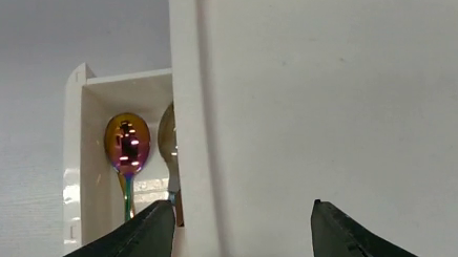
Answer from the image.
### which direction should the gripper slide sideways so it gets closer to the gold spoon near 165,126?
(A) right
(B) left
(B)

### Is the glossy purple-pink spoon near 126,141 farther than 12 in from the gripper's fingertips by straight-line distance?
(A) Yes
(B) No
(B)

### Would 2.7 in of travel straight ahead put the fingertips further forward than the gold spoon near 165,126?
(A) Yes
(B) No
(B)

